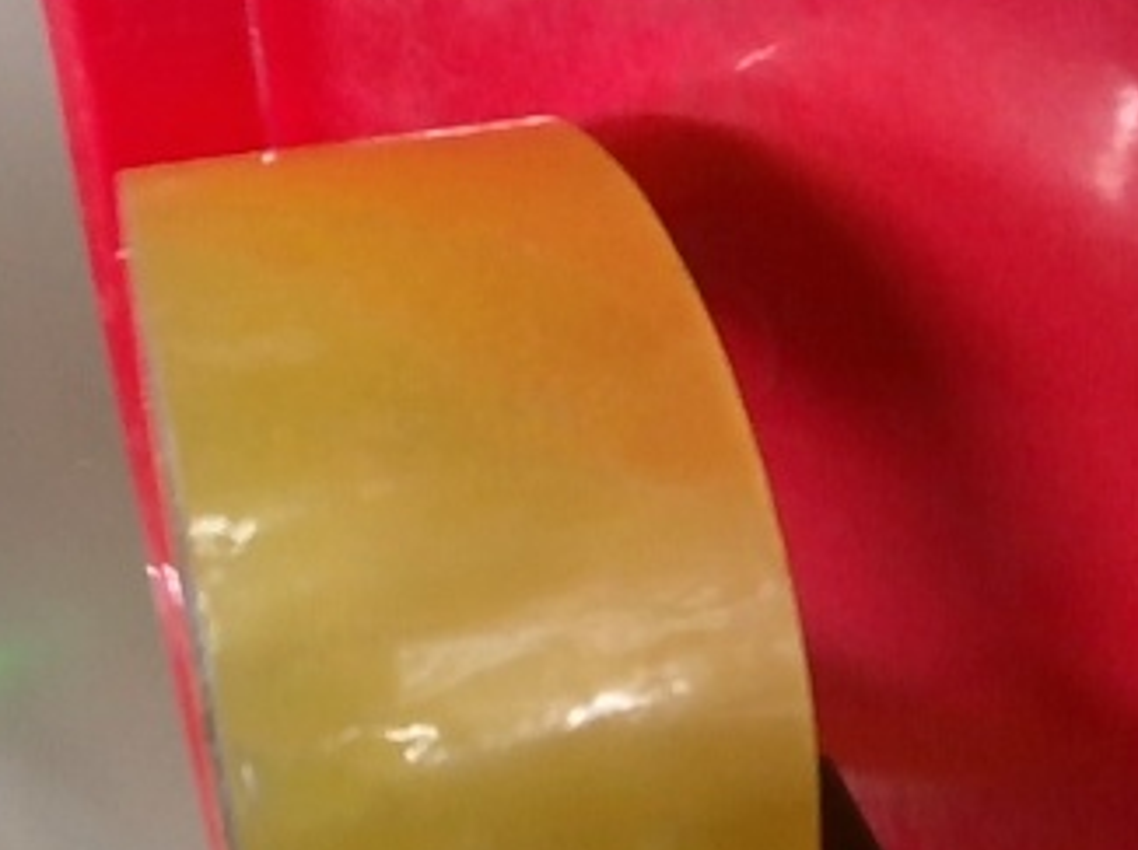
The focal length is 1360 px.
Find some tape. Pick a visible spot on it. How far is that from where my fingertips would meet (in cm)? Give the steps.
Where the fingertips would meet: pixel (374, 782), depth: about 16.4 cm
Tape: pixel (491, 582), depth: about 10.7 cm
Ahead = object depth - fingertip depth = 10.7 - 16.4 = -5.7 cm
Right of the fingertips: about 1.3 cm
Down from the fingertips: about -3.7 cm
Distance = sqrt(ahead^2 + right^2 + down^2) = sqrt((-5.7)^2 + 1.3^2 + (-3.7)^2) = 6.9 cm
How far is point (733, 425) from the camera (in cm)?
11.6
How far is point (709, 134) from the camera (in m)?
0.159
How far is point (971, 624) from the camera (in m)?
0.147
